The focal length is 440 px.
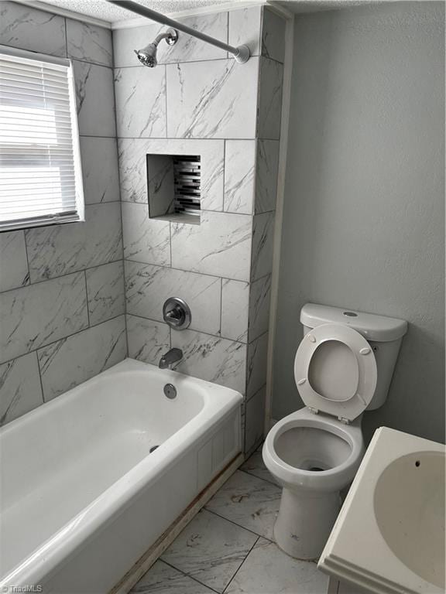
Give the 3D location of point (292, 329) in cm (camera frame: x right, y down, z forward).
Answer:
(37, 17, 238)

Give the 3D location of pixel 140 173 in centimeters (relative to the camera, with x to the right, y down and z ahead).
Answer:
(-43, -65, 232)

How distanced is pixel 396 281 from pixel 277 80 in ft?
3.50

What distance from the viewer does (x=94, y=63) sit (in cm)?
216

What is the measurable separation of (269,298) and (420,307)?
746 millimetres

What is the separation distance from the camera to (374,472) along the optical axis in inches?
44.7

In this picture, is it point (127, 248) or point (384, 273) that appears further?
point (127, 248)

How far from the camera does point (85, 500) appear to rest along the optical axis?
206 cm

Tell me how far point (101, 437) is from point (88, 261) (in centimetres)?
96

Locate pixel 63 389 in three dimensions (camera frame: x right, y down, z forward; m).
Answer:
(-0.83, 0.48, 2.30)

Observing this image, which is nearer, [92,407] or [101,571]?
[101,571]

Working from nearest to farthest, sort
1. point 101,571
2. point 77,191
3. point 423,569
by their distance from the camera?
point 423,569 < point 101,571 < point 77,191

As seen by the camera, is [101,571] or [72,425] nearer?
[101,571]

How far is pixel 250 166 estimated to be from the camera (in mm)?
1982

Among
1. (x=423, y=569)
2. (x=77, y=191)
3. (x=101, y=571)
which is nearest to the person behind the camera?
(x=423, y=569)

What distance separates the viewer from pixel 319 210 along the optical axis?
214cm

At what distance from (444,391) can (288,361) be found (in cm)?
78

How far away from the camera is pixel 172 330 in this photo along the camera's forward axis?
2475 millimetres

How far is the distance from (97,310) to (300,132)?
4.59ft

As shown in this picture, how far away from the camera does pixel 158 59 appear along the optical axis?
6.91 ft

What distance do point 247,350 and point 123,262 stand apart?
0.89 metres

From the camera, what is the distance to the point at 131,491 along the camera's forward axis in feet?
5.28

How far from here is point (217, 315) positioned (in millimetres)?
2287
